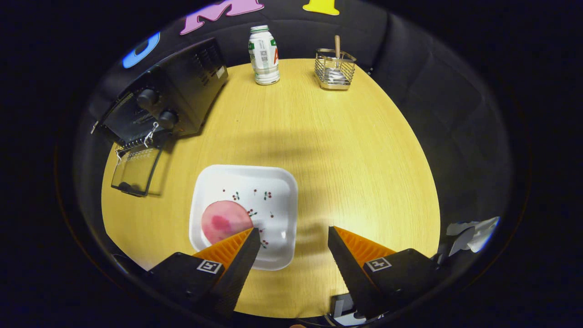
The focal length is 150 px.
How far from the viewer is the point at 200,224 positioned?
18.0 cm

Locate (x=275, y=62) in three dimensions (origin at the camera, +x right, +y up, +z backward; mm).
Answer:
(-45, 283, -253)

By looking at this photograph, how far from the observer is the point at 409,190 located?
0.659 feet

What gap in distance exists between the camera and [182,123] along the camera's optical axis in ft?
0.641

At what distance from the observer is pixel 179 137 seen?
25.4 centimetres

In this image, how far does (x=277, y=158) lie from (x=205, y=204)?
143 millimetres

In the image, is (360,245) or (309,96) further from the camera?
(309,96)

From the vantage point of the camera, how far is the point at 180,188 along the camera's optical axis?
20.8cm

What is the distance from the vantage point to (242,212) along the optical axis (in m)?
0.190

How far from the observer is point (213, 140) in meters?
0.245

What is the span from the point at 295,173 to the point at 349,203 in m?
0.092

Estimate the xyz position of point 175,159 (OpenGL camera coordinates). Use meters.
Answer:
(-0.247, 0.024, -0.232)

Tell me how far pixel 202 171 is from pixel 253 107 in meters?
0.177

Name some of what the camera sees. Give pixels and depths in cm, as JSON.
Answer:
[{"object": "plate", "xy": [273, 181], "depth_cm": 21.1}]

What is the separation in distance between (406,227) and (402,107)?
710 mm

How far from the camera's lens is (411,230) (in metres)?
0.172

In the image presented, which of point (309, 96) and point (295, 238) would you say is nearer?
point (295, 238)

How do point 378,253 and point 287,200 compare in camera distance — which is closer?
point 378,253
